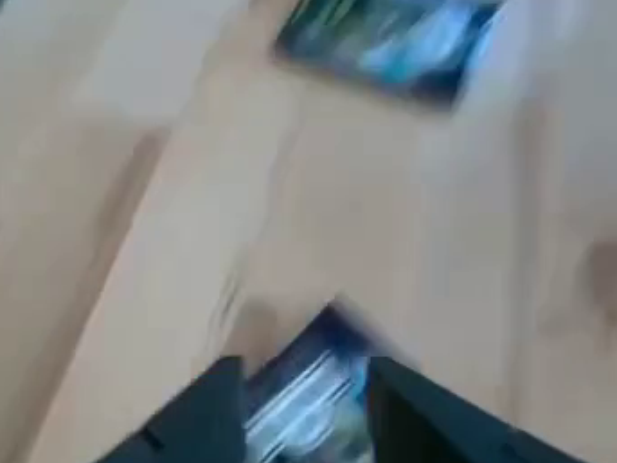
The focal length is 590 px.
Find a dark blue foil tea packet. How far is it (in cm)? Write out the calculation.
Location: (385, 27)
Endpoints: (301, 0), (478, 55)
Size in the image = √((478 − 301)² + (55 − 0)²) = 185 px
True size ≈ 7.3 cm
Distance from the camera = focal length × true size / size in the image = 590 × 7.3 / 185 = 23.3 cm
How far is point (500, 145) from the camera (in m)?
0.21
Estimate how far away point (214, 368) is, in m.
0.10
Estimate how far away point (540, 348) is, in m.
0.17
